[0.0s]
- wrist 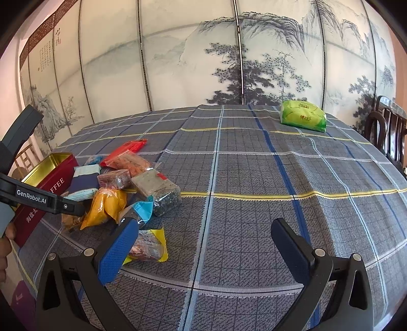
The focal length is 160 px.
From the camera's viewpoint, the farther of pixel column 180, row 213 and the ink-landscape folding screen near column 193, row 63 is the ink-landscape folding screen near column 193, row 63.
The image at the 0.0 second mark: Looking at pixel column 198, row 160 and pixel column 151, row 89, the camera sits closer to pixel column 198, row 160.
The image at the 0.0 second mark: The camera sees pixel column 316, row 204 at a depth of 152 mm.
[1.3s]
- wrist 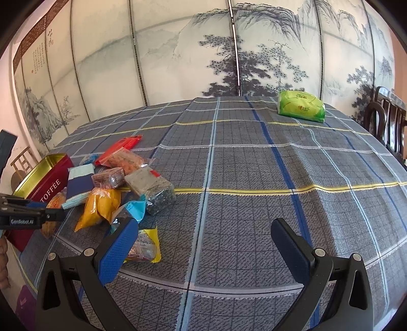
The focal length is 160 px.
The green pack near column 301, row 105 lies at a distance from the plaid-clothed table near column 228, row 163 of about 287 mm.
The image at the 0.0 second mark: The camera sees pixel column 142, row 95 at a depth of 748 mm.
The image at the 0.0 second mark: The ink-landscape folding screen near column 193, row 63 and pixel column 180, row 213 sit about 724 mm from each other.
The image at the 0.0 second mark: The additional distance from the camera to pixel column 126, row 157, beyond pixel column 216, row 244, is 117 mm.
